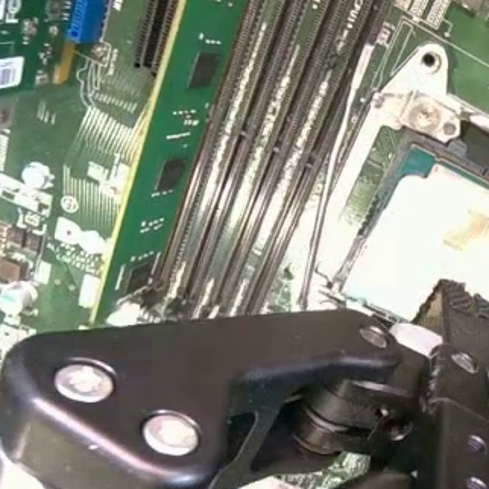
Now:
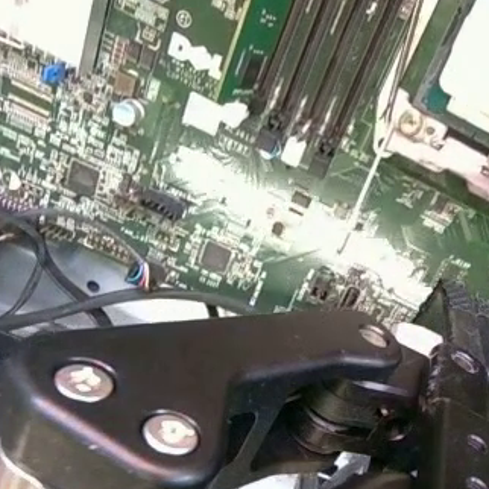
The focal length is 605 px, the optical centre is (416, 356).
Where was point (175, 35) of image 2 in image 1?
[61, 220]
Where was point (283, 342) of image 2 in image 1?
on the gripper
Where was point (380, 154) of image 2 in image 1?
hidden
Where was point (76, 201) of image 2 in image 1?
out of view
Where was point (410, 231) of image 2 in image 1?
hidden
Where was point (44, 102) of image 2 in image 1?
out of view
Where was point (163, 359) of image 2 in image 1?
on the gripper
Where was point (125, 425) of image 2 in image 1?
on the gripper
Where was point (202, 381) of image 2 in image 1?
on the gripper
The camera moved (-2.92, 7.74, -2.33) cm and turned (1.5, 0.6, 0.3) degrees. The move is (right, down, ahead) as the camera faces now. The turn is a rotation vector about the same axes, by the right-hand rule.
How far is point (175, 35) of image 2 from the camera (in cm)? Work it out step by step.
Match in image 1: (61, 220)
Lens distortion: too large to triangulate
Depth by eye ≈ 21.5 cm
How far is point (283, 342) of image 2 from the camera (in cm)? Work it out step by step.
Match in image 1: it moves with the camera, so can't triangulate
Depth by eye ≈ 9.9 cm
